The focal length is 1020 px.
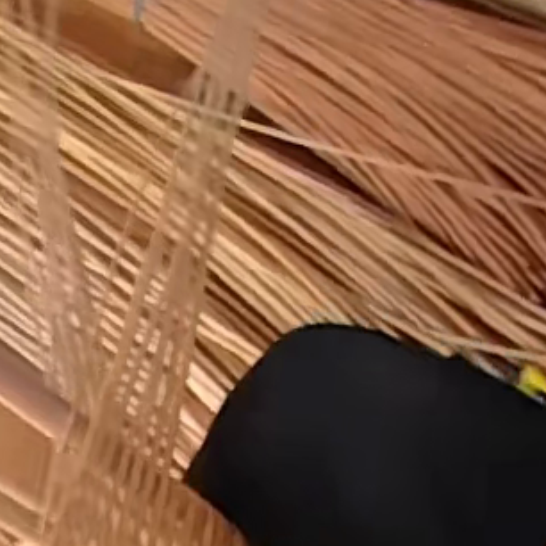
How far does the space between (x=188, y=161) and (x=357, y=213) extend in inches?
7.34

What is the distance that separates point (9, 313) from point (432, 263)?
0.425m

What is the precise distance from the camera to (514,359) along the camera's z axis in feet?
3.037

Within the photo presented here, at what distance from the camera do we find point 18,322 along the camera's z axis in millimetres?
1031

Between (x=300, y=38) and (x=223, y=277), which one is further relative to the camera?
(x=300, y=38)

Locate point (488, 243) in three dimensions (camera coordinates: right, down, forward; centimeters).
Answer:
(21.0, -2.9, 98.9)

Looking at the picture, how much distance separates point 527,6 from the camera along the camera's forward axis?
4.127 ft

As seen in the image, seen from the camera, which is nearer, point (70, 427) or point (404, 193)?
point (70, 427)

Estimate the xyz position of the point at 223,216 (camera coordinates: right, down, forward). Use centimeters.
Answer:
(-4.9, -5.7, 103.1)

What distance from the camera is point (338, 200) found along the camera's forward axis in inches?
40.64

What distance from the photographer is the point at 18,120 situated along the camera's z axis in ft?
3.752

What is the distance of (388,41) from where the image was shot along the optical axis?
111.9cm

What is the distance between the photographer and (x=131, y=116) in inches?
44.96

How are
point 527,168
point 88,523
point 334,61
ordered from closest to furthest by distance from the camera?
point 88,523, point 527,168, point 334,61

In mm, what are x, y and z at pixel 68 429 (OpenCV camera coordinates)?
(-92, 70, 469)

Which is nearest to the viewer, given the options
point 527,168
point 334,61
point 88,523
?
point 88,523

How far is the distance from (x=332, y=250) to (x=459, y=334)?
0.153 m

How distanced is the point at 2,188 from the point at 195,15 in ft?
1.028

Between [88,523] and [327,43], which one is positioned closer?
[88,523]

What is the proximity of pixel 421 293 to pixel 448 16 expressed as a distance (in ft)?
1.166

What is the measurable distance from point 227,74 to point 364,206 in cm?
26.0

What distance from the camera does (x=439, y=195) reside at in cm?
100.6

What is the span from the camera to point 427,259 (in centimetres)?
99.5
